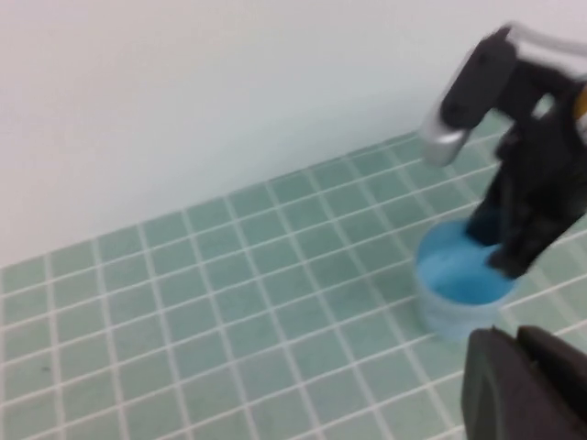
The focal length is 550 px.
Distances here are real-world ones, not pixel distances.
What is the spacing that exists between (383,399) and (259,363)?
12.0cm

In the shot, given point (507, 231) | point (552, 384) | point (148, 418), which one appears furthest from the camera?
point (148, 418)

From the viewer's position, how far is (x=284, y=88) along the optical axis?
0.584m

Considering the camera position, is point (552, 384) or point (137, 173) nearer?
point (552, 384)

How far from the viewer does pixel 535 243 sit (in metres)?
0.363

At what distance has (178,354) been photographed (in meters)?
0.545

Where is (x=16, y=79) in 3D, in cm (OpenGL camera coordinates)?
(-23.6, 12.8, -48.1)

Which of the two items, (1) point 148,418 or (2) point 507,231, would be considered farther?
(1) point 148,418

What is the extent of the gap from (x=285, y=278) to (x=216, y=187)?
14.1 cm

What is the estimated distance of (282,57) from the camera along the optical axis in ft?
1.824

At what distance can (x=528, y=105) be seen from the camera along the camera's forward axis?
35.4 centimetres

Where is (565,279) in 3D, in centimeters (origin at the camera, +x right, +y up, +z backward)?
(27.2, -5.1, -55.1)

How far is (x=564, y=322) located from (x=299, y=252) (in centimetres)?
27.0

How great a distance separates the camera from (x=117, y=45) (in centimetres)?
49.6

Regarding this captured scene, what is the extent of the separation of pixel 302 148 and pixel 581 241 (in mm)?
317

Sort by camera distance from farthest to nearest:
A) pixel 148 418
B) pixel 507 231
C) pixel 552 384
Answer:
pixel 148 418, pixel 507 231, pixel 552 384

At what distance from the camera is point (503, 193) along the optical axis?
378mm

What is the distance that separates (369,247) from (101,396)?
1.021ft

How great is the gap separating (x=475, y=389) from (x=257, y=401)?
416mm

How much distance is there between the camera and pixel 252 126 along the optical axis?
0.604 meters

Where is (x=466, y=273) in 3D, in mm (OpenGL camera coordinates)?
(148, -39, -465)

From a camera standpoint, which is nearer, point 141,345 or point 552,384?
point 552,384

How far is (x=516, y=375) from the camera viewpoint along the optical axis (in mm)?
90
